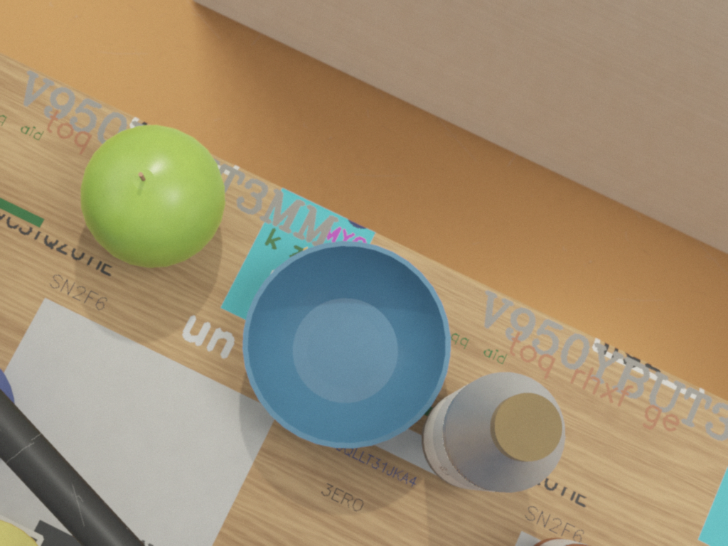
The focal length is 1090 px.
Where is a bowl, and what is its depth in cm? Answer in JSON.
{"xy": [346, 344], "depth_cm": 66.5}
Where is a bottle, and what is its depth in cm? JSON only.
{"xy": [495, 434], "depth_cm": 47.8}
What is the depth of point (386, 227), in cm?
137.8
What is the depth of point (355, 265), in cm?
65.6
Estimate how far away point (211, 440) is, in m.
0.655
